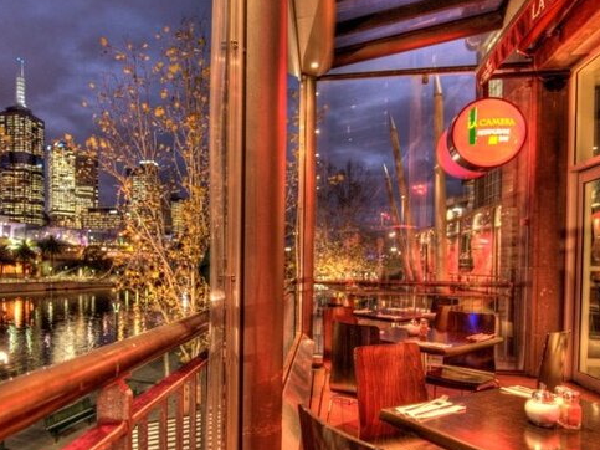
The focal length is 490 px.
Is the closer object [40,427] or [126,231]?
[126,231]

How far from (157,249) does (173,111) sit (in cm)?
253

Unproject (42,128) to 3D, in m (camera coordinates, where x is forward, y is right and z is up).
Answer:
(14.88, -8.09, 3.00)

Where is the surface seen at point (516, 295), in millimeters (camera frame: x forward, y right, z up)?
(6221, 2560, -876)

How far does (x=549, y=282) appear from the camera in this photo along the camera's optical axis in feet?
19.6

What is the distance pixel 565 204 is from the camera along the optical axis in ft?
20.1

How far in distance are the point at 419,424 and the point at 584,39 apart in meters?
5.09

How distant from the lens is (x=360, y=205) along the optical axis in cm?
2484

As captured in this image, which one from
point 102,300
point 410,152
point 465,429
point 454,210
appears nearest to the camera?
point 465,429

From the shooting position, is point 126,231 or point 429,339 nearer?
point 429,339

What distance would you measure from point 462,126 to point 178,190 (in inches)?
220

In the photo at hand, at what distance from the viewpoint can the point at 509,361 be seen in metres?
6.17

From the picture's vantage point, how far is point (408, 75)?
7019 mm

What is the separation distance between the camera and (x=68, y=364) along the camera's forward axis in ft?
2.86

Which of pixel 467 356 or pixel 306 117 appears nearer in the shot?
pixel 467 356

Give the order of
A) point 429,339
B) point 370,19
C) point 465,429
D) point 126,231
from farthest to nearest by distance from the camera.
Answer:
point 126,231
point 370,19
point 429,339
point 465,429

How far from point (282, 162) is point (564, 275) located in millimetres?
4836

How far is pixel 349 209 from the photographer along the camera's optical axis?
80.4 ft

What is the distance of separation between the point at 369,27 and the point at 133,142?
491cm

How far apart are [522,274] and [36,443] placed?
36.3ft

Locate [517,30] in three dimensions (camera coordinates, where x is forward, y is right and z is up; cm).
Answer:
(476, 185, 167)

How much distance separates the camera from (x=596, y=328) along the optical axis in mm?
5825

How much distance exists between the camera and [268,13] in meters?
2.34
